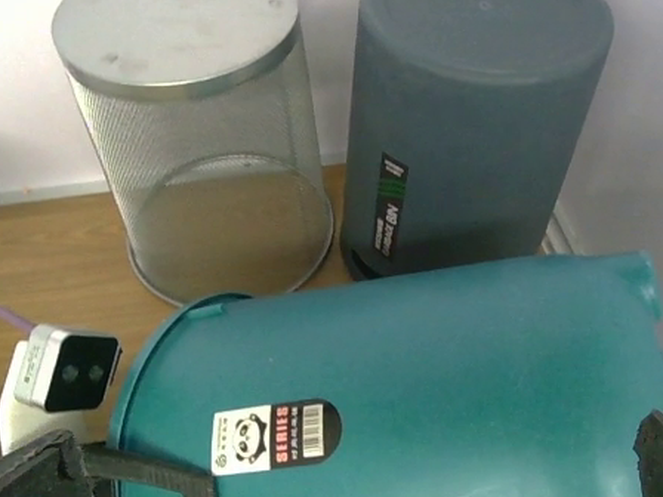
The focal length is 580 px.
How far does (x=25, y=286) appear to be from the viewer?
2.047ft

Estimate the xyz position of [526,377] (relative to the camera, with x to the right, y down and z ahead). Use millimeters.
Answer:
(85, 56, 247)

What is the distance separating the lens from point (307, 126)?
20.23 inches

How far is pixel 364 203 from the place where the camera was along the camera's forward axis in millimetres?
521

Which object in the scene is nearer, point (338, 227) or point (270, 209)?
point (270, 209)

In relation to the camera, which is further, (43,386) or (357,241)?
(357,241)

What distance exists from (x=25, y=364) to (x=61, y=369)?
0.060ft

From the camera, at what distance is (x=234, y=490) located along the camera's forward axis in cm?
26.9

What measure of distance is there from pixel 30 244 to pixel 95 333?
1.323 ft

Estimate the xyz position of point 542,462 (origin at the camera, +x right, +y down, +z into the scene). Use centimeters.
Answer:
(8.5, 8.6, 22.7)

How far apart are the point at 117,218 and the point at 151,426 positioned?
43.0cm

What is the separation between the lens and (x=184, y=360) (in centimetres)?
31.8

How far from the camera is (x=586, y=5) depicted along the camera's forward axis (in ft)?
1.390

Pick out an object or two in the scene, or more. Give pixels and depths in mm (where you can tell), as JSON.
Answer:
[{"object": "dark grey bin", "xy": [477, 96], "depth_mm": 383}, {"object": "black oval sticker", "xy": [277, 437], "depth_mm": 270}, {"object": "strip label", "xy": [391, 206], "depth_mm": 489}, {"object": "upturned metal mesh bin", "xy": [188, 124]}]

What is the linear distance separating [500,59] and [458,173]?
0.288 ft

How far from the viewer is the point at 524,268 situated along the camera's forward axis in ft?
0.996

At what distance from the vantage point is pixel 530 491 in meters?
0.225
